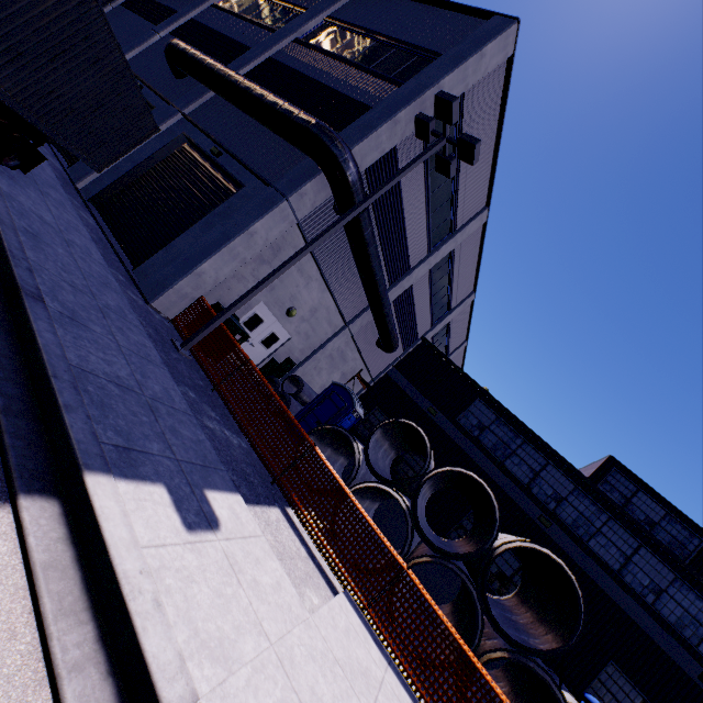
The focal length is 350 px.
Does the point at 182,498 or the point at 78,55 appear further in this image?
the point at 78,55

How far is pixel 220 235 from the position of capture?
10500 mm

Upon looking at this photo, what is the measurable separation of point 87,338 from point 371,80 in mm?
12850

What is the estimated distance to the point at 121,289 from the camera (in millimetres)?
8922

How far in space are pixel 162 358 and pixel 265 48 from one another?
14.8m

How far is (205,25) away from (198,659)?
24845 millimetres

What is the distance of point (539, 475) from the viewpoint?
1462 cm

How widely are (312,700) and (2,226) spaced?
7568 millimetres

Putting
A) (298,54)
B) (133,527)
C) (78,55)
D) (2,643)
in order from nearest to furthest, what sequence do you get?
(2,643)
(133,527)
(78,55)
(298,54)

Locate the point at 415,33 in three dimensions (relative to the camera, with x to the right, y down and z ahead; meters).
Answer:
(2.41, -11.92, 13.18)

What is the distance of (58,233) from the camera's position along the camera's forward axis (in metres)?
7.47

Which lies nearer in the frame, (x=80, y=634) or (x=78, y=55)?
(x=80, y=634)

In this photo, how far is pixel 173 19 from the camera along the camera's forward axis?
18.5 meters

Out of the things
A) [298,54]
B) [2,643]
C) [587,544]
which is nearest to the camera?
[2,643]

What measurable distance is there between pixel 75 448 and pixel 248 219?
8737 millimetres

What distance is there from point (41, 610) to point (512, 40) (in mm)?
17609

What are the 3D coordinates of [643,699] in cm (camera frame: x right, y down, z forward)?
(941, 1122, 1134)

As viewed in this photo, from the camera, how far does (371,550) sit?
6812 mm

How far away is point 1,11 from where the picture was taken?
5102mm

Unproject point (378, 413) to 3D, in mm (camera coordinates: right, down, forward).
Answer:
(1318, 3040, 17219)

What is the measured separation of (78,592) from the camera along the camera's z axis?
8.50 ft

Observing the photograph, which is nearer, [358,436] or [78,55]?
[78,55]

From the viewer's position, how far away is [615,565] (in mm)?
12883
